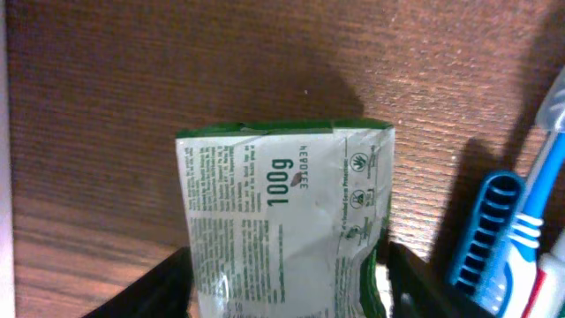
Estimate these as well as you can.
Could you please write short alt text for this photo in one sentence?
A close-up of a white and green packet on a brown surface beside some blue items.

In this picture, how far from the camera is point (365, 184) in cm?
6.7 cm.

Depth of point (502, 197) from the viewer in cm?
8.7 cm.

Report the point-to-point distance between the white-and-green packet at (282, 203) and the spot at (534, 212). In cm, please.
7.8 cm.

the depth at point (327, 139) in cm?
6.6 cm.

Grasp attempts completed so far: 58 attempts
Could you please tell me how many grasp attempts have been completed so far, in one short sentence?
So far, 58 grasp attempts have been completed.

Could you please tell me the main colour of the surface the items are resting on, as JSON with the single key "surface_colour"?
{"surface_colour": "brown"}

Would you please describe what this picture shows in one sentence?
A white packet with a green top edge lies on a brown surface between two blurry dark gripper fingers, with some blue-and-white handled items to the right.

